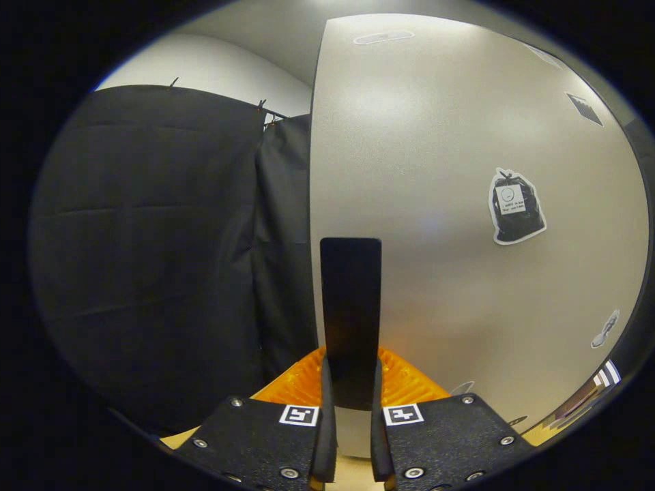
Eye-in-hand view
Where along the depth axis is the handle at (351, 307), counting from the camera? Roughly is fine.
12 cm
Range to the spot at pixel (331, 131)? Roughly is fine.
18 cm
Range to the spot at pixel (367, 224)? Roughly is fine.
17 cm
